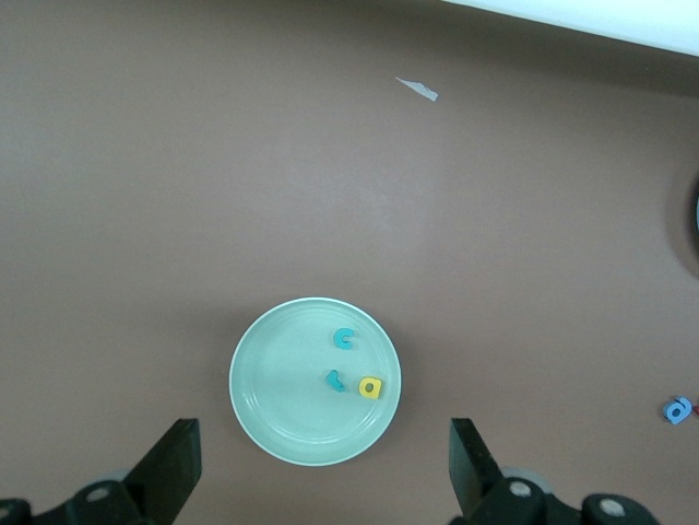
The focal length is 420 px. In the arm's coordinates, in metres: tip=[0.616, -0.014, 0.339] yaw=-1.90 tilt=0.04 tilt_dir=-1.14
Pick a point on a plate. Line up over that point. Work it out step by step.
Plate: at (292, 363)
Spot straight below the gripper: (337, 303)
Error right in the picture ≈ -0.056 m
Error up in the picture ≈ -0.073 m
Picture right, in the arm's axes = (cos(yaw), sin(yaw)) = (cos(-1.90), sin(-1.90)) = (-0.323, -0.946)
Picture up, in the arm's axes = (-sin(yaw), cos(yaw)) = (0.946, -0.323)
Move = error right * picture right + error up * picture up = -0.056 * (-0.323, -0.946) + (-0.073) * (0.946, -0.323) = (-0.051, 0.077) m
Target = tip + move = (0.616, -0.014) + (-0.051, 0.077) = (0.565, 0.063) m
Length of the move = sqrt((-0.051)^2 + 0.077^2) = 0.092 m
Lined up before the move (within 0.02 m)? 0.092 >= 0.02, so no
